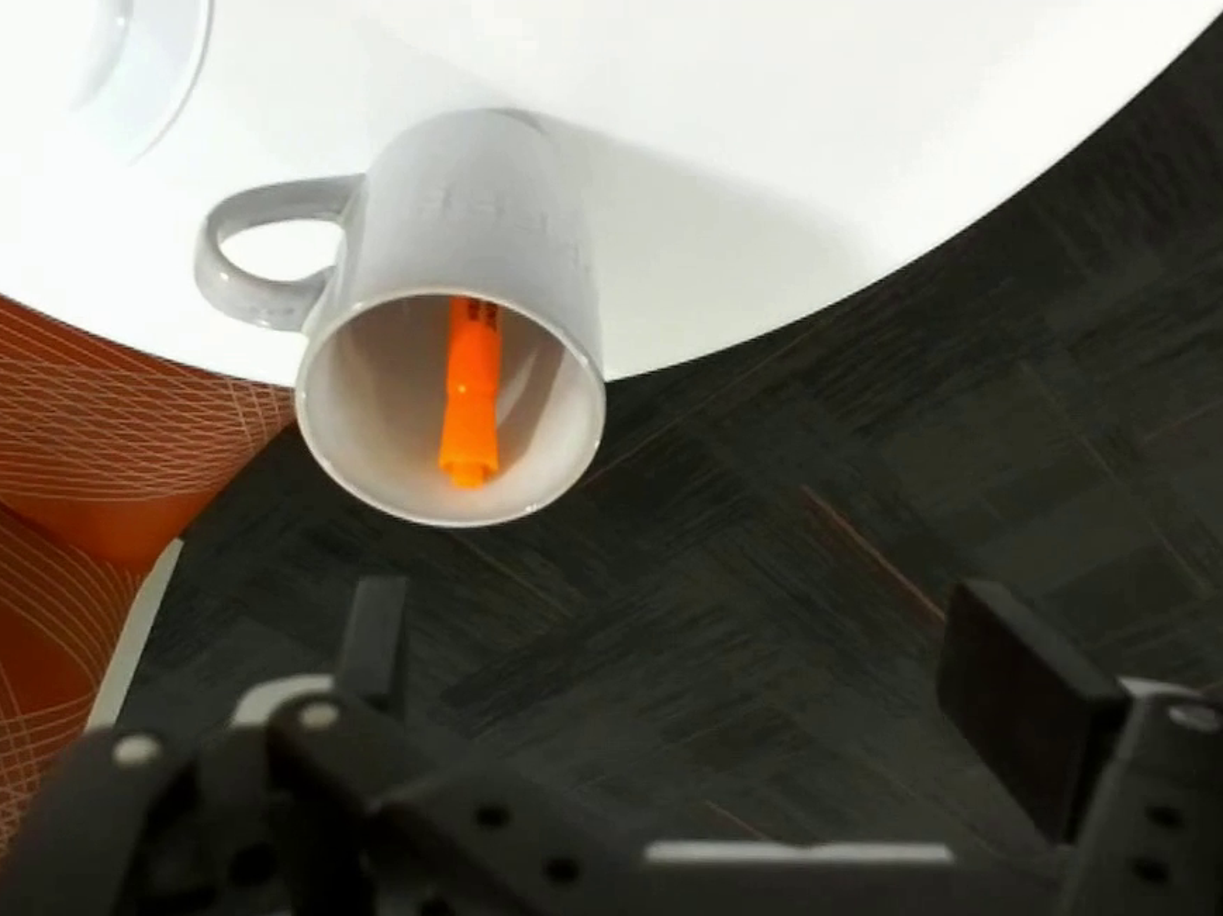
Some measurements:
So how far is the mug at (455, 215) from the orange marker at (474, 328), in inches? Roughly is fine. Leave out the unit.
2
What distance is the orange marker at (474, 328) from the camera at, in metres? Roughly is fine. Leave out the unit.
0.34
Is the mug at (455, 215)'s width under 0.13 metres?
Yes.
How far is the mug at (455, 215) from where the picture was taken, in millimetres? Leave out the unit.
293
